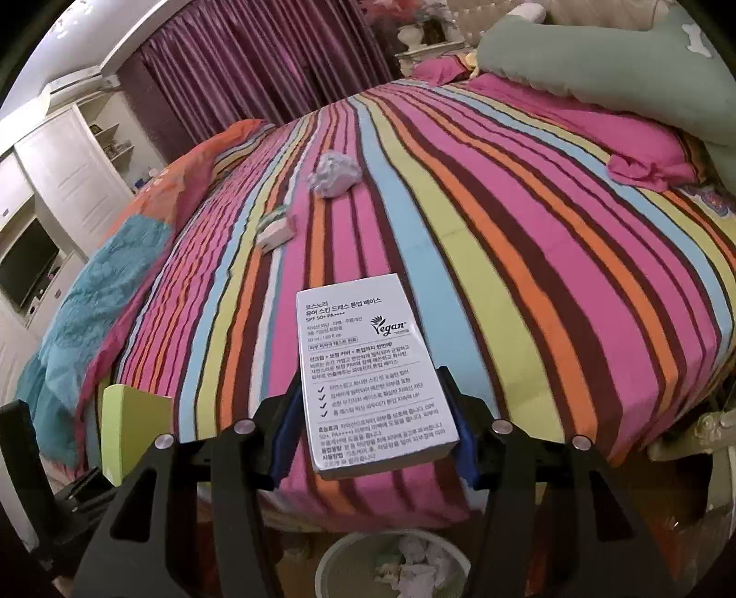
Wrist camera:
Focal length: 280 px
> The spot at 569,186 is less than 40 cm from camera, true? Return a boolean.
true
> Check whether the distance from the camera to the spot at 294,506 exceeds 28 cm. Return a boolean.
false
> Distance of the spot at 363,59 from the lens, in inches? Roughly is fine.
77
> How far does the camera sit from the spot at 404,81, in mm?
1057
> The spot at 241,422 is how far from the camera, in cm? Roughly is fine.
8
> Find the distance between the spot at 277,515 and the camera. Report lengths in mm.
195
